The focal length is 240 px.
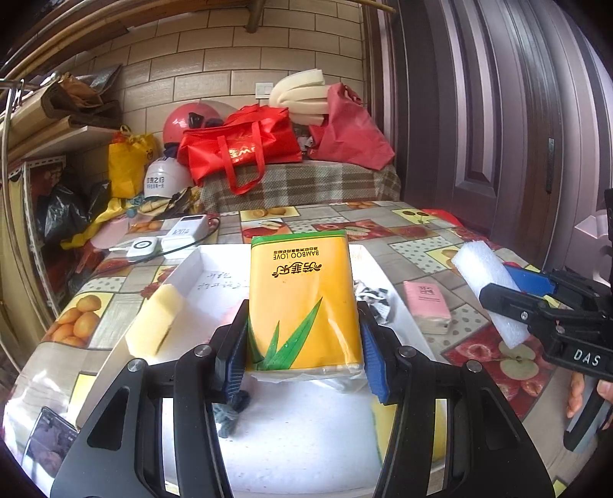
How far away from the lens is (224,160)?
0.671 meters

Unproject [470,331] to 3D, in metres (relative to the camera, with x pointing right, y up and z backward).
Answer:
(0.197, -0.096, -0.215)

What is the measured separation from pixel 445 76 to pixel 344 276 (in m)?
1.114

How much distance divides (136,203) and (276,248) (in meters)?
0.874

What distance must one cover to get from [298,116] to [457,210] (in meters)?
0.742

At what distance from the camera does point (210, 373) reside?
0.070 meters

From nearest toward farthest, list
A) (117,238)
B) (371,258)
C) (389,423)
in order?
(389,423)
(371,258)
(117,238)

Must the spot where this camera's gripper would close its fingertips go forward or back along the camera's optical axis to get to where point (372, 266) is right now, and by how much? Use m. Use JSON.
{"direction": "forward", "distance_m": 0.161}

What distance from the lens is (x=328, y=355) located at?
0.088 m

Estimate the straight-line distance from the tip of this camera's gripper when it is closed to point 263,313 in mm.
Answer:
37

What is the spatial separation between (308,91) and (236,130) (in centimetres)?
30.6

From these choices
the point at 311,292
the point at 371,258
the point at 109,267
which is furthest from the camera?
the point at 109,267

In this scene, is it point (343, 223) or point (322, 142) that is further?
point (322, 142)

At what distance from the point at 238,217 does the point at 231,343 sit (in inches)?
21.96

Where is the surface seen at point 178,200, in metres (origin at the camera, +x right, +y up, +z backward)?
(-0.449, 0.181, -0.754)

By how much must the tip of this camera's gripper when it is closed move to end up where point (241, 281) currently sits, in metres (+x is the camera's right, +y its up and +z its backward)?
(-0.085, -0.009, -0.189)

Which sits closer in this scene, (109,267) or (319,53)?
(109,267)

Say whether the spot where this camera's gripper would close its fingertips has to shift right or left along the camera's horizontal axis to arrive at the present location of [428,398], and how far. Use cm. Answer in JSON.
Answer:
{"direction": "right", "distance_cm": 3.7}

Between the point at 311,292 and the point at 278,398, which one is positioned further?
the point at 278,398

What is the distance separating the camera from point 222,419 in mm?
123

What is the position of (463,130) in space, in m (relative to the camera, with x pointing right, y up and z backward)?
(0.635, 0.476, -0.683)

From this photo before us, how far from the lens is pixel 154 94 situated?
0.757 m

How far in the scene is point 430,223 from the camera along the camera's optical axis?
1.852 feet

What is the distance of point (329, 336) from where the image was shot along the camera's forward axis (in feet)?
0.303

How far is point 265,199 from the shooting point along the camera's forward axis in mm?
782

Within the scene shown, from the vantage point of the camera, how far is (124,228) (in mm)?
648

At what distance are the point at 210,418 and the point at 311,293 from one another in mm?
67
